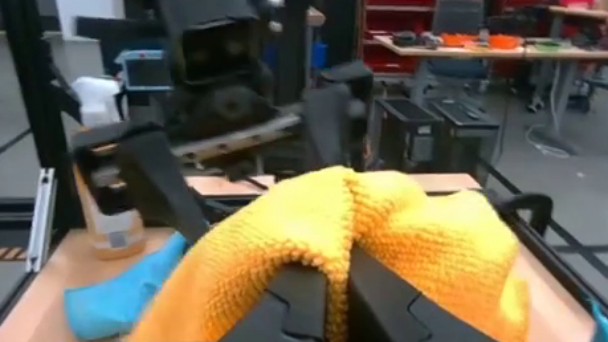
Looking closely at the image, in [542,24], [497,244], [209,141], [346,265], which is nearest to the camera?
[346,265]

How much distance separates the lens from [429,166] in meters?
2.312

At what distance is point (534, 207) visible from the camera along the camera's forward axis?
2.385 feet

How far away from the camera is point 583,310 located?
1.763ft

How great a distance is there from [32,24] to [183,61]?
44.5 centimetres

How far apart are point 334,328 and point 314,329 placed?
0.071 ft

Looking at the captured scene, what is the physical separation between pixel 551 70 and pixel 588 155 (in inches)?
39.28

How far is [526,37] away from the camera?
131.97 inches

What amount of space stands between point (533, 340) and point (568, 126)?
377.2 cm

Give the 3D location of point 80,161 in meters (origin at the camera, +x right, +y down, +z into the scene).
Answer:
(-0.124, -0.005, 0.232)

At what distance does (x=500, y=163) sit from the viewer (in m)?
2.966

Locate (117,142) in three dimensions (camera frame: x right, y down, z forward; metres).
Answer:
(-0.099, -0.015, 0.225)

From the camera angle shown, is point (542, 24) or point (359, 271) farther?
point (542, 24)

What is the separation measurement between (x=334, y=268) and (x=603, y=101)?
188.58 inches

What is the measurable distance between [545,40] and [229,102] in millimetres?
3688

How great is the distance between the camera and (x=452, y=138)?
7.254ft

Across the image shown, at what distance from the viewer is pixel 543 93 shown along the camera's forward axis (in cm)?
388.8

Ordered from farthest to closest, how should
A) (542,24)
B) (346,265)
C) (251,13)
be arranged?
(542,24) > (251,13) > (346,265)

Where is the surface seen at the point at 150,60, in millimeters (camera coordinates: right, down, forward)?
(-861, -617, 2377)

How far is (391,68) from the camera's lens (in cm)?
420.8

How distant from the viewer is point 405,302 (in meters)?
0.071

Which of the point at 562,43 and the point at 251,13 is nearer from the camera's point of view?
the point at 251,13

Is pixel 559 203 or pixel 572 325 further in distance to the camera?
pixel 559 203
